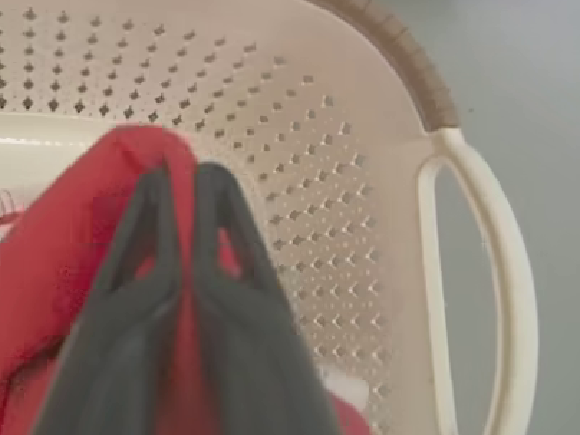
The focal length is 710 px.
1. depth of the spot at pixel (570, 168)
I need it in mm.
roughly 477mm
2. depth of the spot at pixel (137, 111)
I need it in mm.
roughly 351mm
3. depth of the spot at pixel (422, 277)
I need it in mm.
roughly 284mm
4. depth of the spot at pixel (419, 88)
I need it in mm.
roughly 270mm
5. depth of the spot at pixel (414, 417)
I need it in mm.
roughly 278mm
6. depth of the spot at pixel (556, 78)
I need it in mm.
roughly 484mm
